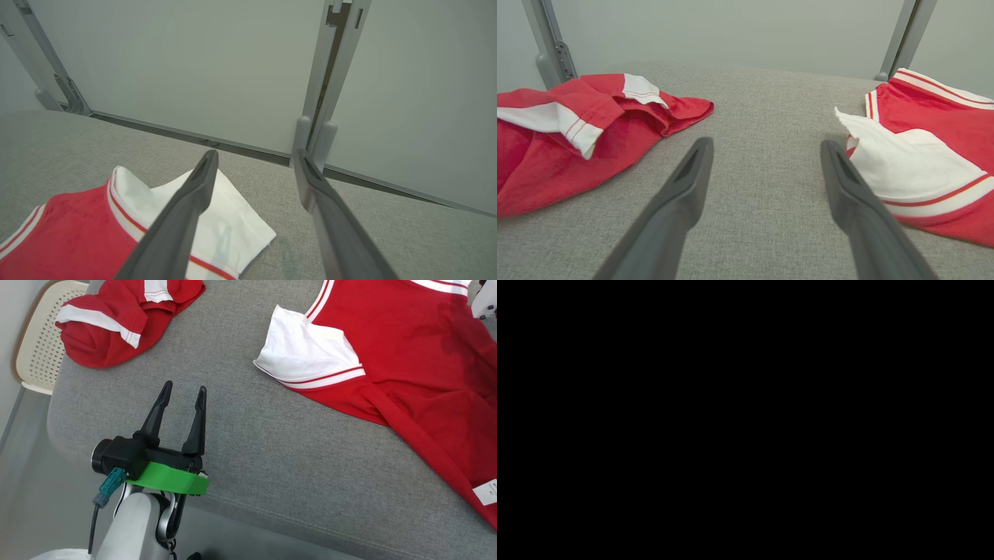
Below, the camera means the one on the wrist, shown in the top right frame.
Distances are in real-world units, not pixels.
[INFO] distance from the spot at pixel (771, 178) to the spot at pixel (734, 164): 1.4 inches.
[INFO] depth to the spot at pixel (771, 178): 9.3 inches.
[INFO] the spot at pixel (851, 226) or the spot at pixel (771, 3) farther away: The spot at pixel (771, 3).
